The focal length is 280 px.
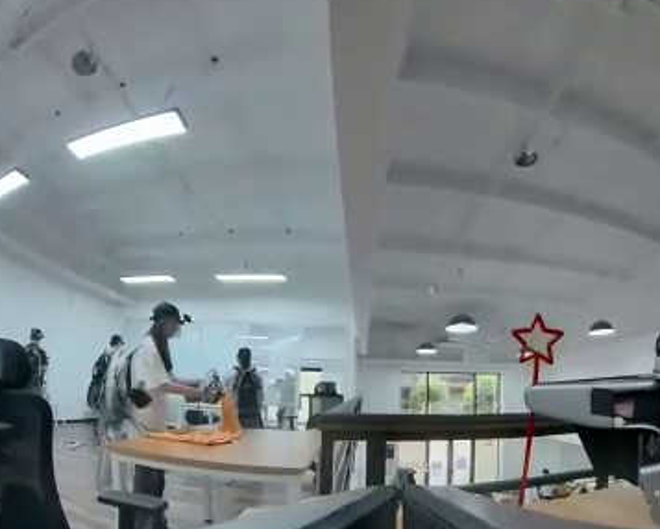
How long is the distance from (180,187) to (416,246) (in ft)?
12.985

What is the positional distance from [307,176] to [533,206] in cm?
319.4

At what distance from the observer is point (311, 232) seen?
5.294 m

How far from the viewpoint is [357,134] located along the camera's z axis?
1308 millimetres

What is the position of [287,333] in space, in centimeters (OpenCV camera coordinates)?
(-93.8, 144.2, 594.0)

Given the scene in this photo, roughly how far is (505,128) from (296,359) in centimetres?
532.6

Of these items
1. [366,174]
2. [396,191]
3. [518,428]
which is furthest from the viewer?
[396,191]

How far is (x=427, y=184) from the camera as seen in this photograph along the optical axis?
11.834ft

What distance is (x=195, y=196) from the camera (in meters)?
4.516

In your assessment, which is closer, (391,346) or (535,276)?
(535,276)

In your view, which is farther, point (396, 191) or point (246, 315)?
point (246, 315)

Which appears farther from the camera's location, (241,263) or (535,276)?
(241,263)

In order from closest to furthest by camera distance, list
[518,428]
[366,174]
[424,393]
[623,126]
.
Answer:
[518,428] < [366,174] < [623,126] < [424,393]

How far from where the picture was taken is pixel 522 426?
66.2cm

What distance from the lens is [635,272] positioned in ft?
13.208

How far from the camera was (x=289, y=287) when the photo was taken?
20.672 feet

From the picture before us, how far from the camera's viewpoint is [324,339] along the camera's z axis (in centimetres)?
593.0

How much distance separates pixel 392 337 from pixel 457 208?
3822 millimetres

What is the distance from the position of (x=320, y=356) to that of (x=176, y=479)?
144.98 inches

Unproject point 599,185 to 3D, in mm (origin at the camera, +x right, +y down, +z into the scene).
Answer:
(3561, -1381, 2833)

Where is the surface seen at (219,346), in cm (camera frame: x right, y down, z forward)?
(-235.1, 159.6, 566.3)

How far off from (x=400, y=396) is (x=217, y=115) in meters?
6.472

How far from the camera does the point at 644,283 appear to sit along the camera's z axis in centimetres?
385.0
